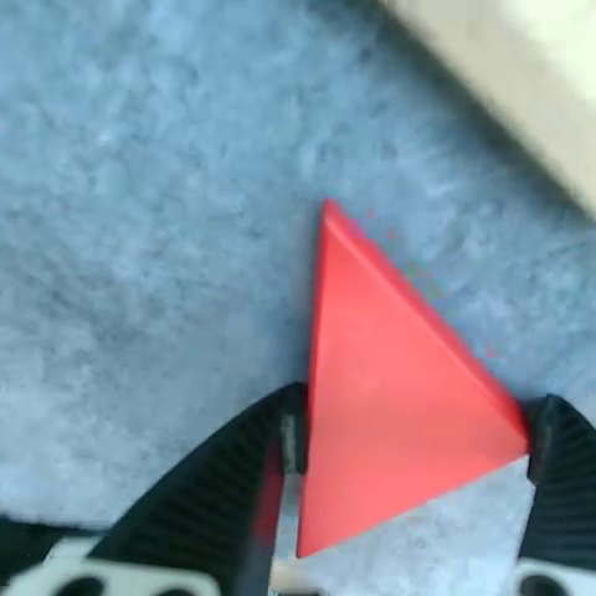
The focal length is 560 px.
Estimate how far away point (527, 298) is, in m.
0.099
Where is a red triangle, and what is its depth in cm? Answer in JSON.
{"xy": [412, 421], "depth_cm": 10.5}
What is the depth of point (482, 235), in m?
0.093
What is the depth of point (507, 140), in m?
0.084
